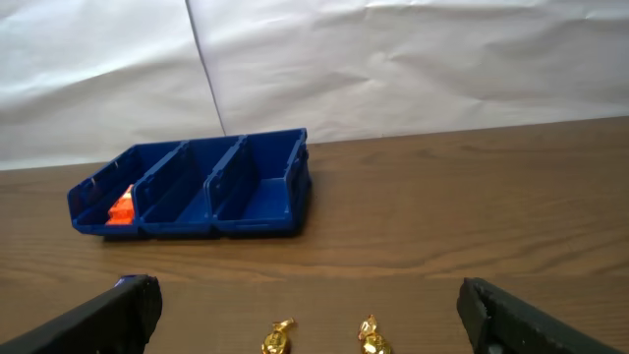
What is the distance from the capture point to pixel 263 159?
501 millimetres

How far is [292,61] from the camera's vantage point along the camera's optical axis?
20.95 inches

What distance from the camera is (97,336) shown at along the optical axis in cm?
6.9

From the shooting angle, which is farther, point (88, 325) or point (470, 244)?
point (470, 244)

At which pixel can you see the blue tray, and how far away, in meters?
[211,228], 0.389 meters

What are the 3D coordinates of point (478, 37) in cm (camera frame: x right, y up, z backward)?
(24.7, 21.3, -47.8)

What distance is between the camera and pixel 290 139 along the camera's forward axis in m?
0.476

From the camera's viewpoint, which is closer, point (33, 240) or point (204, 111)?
point (33, 240)

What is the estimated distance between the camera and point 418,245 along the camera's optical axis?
0.349 m

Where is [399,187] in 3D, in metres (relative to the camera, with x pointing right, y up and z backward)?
(0.121, -0.010, -0.450)

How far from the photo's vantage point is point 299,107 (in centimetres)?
57.1

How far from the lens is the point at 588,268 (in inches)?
11.48

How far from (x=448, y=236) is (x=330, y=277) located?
0.139m

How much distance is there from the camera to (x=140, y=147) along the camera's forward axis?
0.515m

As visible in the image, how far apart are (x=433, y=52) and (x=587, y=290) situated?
0.369 m

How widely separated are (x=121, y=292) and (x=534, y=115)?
24.51 inches

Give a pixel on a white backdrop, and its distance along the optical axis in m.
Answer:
[393,69], 0.516 m

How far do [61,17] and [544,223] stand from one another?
2.586 ft

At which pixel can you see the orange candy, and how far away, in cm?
(121, 209), 42.4 cm
